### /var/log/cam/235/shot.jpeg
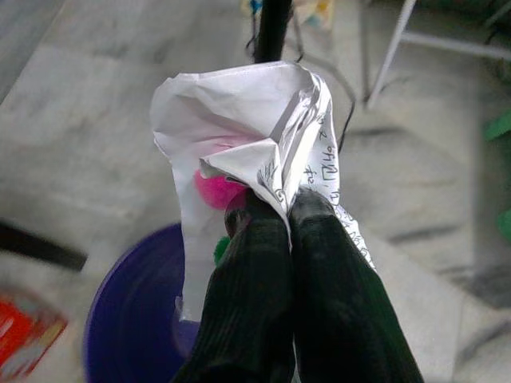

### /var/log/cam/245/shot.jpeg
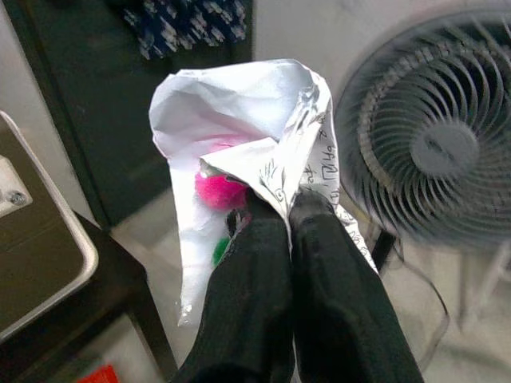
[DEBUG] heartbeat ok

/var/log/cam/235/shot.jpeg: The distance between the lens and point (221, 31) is 35 in.
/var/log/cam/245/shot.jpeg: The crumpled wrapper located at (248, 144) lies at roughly 4 in from the camera.
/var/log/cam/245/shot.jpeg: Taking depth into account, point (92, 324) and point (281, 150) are 18 in apart.
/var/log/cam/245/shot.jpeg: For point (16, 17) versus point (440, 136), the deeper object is point (16, 17).
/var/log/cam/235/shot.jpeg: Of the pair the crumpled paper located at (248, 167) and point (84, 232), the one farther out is point (84, 232).
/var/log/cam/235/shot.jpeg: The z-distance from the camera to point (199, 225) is 4 in.
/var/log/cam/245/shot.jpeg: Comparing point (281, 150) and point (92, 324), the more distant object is point (92, 324).
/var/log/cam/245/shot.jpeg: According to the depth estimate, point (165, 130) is 4 in from the camera.
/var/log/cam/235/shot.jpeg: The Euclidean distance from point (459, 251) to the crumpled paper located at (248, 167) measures 33 in.
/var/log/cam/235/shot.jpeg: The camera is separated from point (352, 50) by 35 in.
